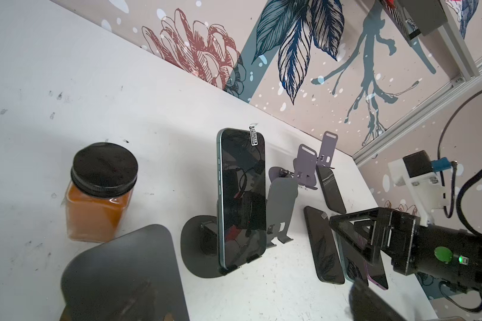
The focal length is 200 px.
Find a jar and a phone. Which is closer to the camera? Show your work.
Jar: pixel (104, 169), depth ≈ 15.3 cm
Phone: pixel (241, 218), depth ≈ 23.2 cm
Comparison: 15.3 < 23.2
Closer to the camera: jar
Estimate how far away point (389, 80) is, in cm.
64.2
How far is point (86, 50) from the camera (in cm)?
34.6
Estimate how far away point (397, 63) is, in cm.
60.4
